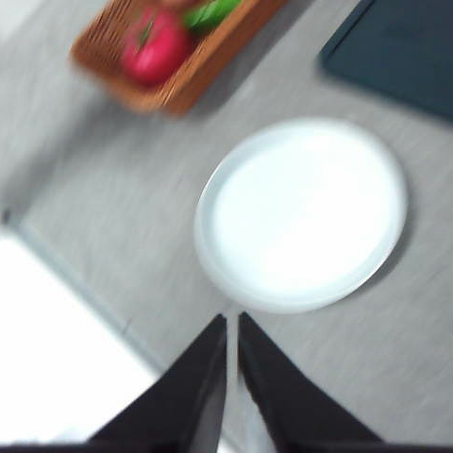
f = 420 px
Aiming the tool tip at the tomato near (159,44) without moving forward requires 8.1 cm left and 8.8 cm up.
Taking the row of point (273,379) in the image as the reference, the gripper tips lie above it.
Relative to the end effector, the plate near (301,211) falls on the right.
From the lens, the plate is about 39.2 cm away.
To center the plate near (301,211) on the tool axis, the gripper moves 6.5 cm right and 5.8 cm down.
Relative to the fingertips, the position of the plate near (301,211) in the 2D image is higher.
